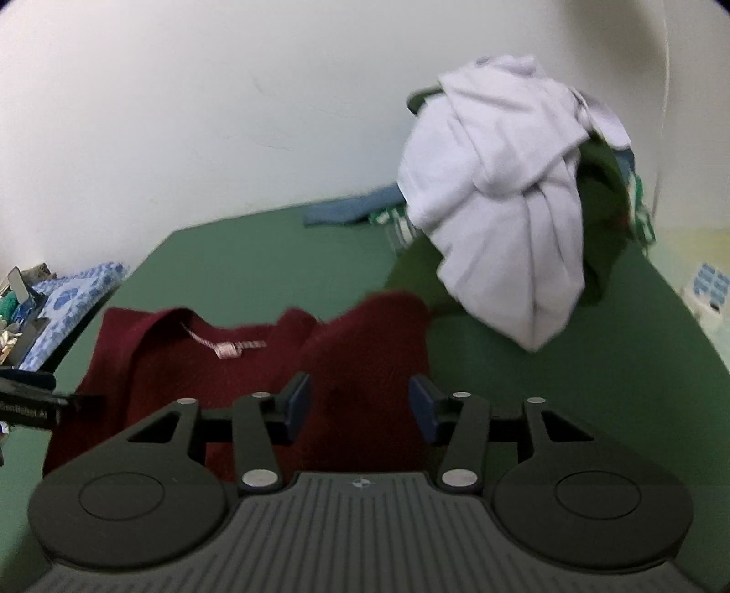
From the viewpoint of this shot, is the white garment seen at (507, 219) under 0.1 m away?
no
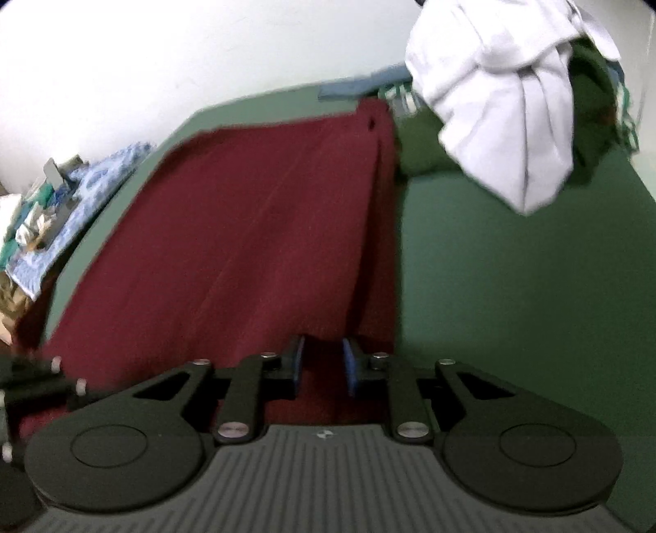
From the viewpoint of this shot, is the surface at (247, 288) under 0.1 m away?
no
